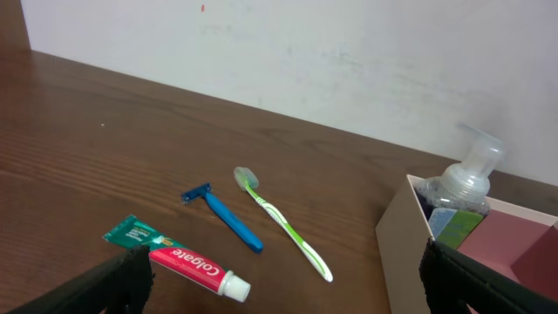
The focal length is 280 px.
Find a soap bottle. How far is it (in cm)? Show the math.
Pixel: (456, 191)
Edges: (444, 208), (500, 142)
Size in the image = sqrt((500 - 444)**2 + (208 - 142)**2) = 87 px
True size ~ 8.2 cm
Depth = focal length * true size / size in the image = 280 * 8.2 / 87 = 26.4 cm
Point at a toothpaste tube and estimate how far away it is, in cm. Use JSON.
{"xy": [132, 234], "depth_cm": 27.3}
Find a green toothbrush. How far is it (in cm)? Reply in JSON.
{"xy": [245, 177], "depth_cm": 38.5}
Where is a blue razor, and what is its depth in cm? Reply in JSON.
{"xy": [202, 191], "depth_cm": 34.6}
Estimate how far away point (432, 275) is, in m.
0.088
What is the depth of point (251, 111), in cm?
60.7
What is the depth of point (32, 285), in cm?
22.5
